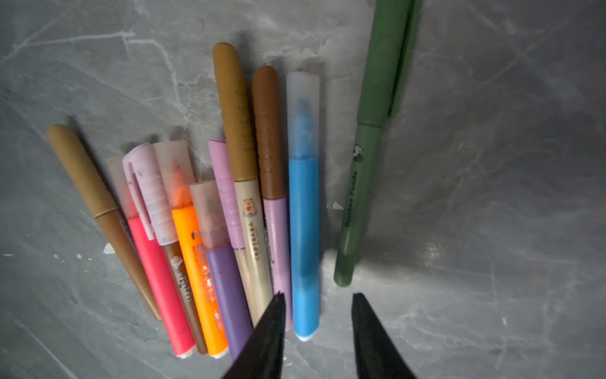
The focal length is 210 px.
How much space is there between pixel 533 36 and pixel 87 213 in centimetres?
27.7

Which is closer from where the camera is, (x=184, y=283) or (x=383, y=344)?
(x=383, y=344)

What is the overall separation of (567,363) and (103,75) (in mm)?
295

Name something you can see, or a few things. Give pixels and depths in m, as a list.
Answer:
- pen caps [303, 115]: 0.099 m
- blue pen [304, 242]: 0.109 m

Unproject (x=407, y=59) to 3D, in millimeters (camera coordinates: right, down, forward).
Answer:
(39, -50, 93)

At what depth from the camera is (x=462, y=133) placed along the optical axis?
9.5cm

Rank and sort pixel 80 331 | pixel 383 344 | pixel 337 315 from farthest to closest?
pixel 80 331 > pixel 337 315 > pixel 383 344

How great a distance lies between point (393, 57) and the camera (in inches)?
3.44

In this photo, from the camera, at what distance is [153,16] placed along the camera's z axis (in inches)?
4.50

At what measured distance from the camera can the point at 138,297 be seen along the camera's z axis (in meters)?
0.165

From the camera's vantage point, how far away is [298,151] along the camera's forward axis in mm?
101

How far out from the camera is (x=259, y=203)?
11.1 centimetres

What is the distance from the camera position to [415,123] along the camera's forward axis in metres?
0.098

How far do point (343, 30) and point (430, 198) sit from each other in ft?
0.277

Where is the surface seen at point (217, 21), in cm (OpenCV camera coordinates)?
(-5.1, -7.7, 10.8)

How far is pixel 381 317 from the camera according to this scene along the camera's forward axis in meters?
0.123

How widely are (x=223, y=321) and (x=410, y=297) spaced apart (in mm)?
113

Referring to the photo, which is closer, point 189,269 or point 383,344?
point 383,344
